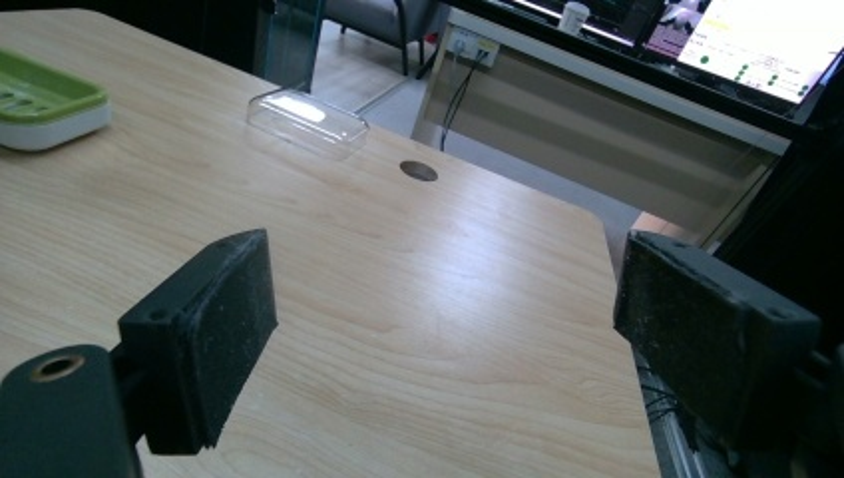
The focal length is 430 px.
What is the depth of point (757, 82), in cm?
158.2
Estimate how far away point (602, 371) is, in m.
0.353
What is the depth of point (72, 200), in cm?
32.2
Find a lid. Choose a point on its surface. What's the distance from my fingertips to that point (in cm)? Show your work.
Where the fingertips would meet: pixel (455, 263), depth ≈ 11.2 cm
Lid: pixel (309, 120), depth ≈ 50.4 cm
Forward = object depth - fingertip depth = 50.4 - 11.2 = 39.2 cm
Right of the fingertips ≈ -13.9 cm
Down from the fingertips ≈ -14.4 cm
Distance = sqrt(forward^2 + right^2 + down^2) = sqrt(39.2^2 + (-13.9)^2 + (-14.4)^2) = 44.0 cm
